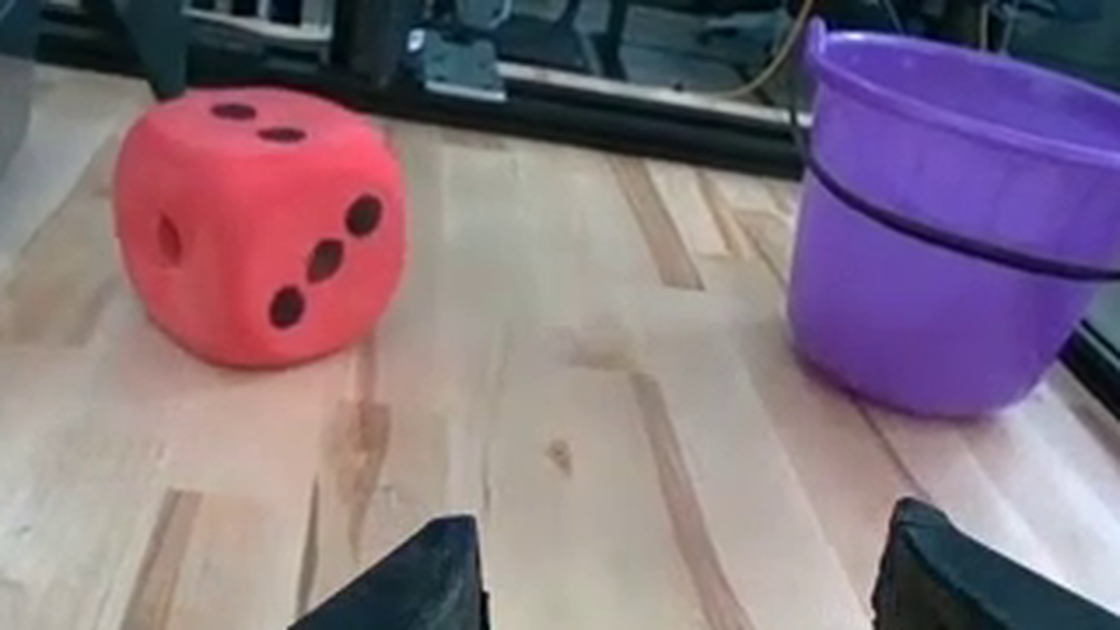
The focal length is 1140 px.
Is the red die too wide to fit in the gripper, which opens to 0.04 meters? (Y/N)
Y.
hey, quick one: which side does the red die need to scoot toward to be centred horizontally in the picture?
Right.
